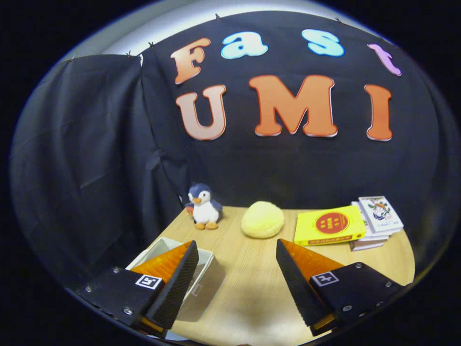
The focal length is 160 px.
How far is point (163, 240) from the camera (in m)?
0.41
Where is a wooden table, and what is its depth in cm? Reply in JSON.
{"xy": [256, 283], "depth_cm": 38.9}
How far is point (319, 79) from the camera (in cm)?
46.3
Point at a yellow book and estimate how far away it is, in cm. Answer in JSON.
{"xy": [329, 225], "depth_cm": 49.1}
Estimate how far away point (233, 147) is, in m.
0.78
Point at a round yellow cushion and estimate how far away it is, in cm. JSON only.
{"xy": [262, 219], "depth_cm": 55.0}
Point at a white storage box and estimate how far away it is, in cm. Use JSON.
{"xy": [206, 276], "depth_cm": 30.6}
